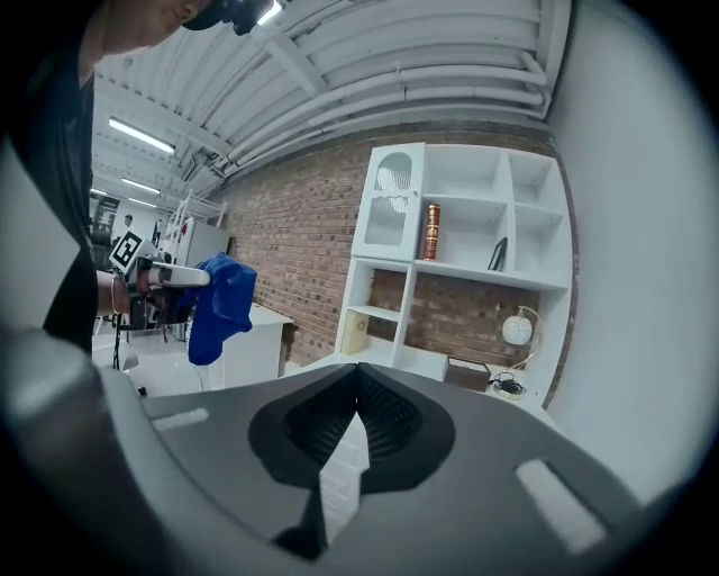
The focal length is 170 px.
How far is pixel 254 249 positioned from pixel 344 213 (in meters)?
1.221

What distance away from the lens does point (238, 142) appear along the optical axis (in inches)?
76.00

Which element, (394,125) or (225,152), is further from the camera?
(225,152)

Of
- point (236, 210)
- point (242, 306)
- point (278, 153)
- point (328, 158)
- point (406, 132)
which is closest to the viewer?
point (242, 306)

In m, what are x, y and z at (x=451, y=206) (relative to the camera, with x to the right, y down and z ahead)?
(0.450, -0.372, 0.736)

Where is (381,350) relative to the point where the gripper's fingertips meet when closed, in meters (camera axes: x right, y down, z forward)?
(0.134, 0.333, 0.820)

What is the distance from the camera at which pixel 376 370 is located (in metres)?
0.093

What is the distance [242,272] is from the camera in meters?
0.249

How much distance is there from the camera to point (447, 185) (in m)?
0.888

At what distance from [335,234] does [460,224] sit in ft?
2.868

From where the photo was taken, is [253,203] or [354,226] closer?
[354,226]

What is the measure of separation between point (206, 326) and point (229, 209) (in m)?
3.112

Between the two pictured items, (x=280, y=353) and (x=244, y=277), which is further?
(x=280, y=353)

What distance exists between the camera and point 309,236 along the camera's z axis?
1412 mm

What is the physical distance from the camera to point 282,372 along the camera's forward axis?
1.318 meters

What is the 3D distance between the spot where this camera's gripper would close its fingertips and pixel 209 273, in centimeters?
26.9

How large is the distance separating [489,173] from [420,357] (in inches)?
44.09

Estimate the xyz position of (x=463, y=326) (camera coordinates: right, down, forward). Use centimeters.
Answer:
(58.7, 24.9, 85.6)

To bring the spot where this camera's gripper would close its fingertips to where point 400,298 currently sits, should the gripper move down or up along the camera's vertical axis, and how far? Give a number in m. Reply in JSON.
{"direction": "down", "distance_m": 0.046}

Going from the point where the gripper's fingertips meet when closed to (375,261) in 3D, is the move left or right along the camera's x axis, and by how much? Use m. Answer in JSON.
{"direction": "right", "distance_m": 0.085}

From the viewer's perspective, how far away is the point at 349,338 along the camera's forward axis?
80.7 cm

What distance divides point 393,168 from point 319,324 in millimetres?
1147

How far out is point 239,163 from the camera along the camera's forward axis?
193.5 cm

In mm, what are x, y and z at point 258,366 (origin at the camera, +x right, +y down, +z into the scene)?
(-742, 621, 1085)

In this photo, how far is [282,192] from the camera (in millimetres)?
1684

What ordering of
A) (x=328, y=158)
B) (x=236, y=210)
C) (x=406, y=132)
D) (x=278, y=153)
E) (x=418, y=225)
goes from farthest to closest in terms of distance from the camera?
(x=236, y=210), (x=278, y=153), (x=328, y=158), (x=406, y=132), (x=418, y=225)

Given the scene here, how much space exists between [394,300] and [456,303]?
36.5 centimetres
